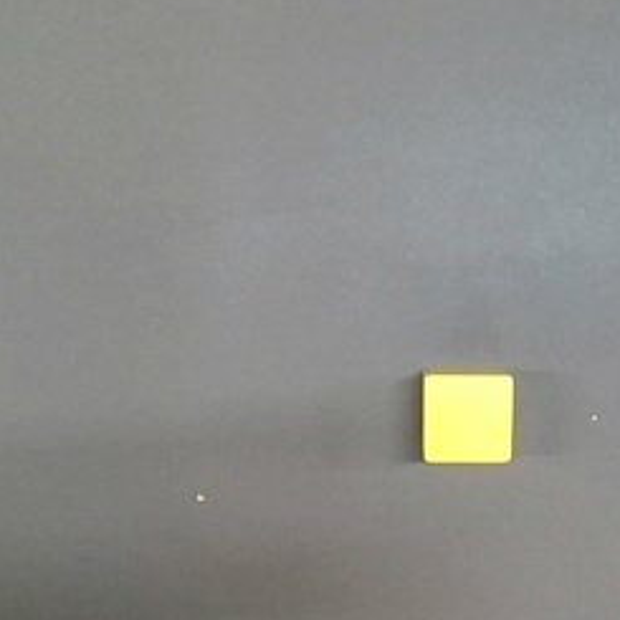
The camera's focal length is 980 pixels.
Does the yellow block stretch wider than 3 inches? Answer yes or no.
Answer: no
